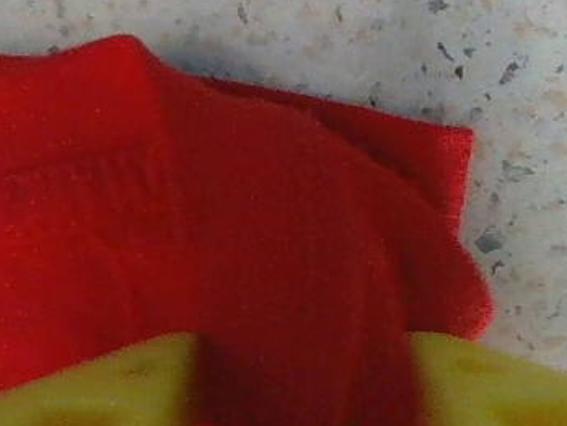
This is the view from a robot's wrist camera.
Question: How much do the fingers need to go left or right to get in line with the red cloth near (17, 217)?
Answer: 5.1 centimeters to the left

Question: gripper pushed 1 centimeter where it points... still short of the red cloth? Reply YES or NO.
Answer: YES

